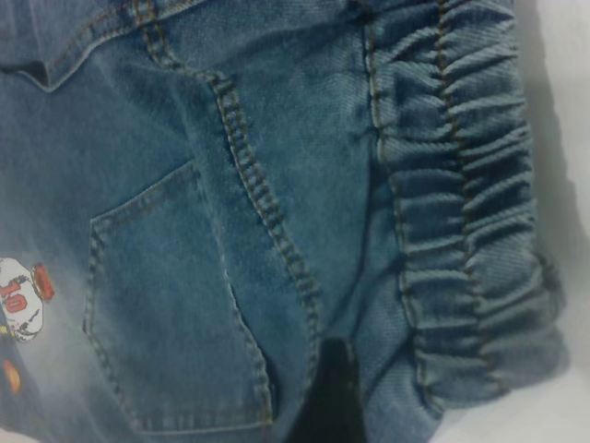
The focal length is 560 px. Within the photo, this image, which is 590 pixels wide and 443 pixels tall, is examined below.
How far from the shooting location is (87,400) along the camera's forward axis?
13.35 inches

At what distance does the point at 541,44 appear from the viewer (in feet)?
0.547

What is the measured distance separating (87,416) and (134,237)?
131 mm

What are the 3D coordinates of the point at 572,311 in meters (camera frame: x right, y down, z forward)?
(0.092, 0.028, 0.185)

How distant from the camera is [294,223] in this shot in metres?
0.213

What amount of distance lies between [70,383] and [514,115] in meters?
0.303

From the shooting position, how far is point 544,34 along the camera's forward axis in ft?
0.547

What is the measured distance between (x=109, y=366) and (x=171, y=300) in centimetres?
6.8

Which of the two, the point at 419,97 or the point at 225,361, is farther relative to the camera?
the point at 225,361

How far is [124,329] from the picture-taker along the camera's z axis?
304 mm

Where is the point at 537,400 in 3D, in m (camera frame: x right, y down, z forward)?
(0.086, 0.061, 0.198)

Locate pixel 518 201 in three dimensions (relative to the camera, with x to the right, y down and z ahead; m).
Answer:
(0.067, -0.007, 0.165)

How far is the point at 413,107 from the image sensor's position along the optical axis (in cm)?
17.5

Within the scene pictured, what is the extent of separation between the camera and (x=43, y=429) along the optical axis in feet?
1.288

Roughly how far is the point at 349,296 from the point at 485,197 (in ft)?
0.200

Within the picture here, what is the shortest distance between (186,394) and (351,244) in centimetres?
14.2

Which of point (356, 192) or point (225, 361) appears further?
point (225, 361)

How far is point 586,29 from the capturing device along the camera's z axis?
0.537 feet

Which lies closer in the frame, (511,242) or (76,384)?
(511,242)

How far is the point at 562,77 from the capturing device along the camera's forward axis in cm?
16.8

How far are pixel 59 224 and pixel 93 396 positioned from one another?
0.103 metres
